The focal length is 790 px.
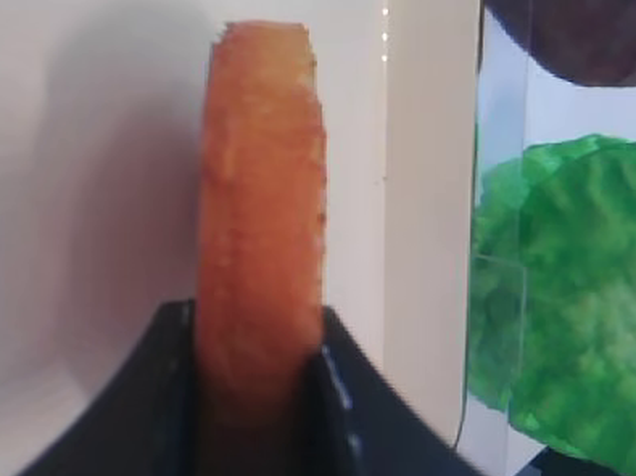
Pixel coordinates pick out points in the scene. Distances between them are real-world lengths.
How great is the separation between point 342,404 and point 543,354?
8.09 inches

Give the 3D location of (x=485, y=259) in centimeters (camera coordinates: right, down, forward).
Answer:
(5.5, 0.7, 27.0)

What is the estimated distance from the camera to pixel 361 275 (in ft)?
0.78

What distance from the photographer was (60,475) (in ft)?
0.24

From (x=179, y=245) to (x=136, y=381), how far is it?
0.293 feet

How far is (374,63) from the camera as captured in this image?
216 millimetres

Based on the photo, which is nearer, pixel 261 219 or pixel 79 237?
pixel 261 219

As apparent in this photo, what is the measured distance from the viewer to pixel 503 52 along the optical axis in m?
0.23

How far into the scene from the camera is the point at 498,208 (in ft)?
0.88

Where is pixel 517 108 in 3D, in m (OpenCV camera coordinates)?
(0.061, -0.040, 0.245)

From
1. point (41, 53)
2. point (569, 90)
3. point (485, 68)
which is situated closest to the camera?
point (41, 53)

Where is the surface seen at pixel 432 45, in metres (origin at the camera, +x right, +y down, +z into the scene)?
(0.031, -0.053, 0.215)

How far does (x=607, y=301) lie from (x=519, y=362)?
0.04m

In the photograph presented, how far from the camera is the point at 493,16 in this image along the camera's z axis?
0.759ft

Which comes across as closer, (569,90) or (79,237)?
(79,237)

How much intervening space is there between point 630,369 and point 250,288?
207 millimetres

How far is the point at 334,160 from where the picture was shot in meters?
0.21

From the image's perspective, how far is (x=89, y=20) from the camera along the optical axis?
14.8 centimetres

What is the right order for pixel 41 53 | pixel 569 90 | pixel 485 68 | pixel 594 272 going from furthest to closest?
pixel 569 90 > pixel 594 272 > pixel 485 68 > pixel 41 53

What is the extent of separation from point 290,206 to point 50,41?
0.07 metres

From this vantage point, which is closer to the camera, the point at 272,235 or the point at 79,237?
the point at 272,235

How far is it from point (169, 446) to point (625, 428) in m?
0.23

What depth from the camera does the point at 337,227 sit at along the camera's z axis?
223 millimetres
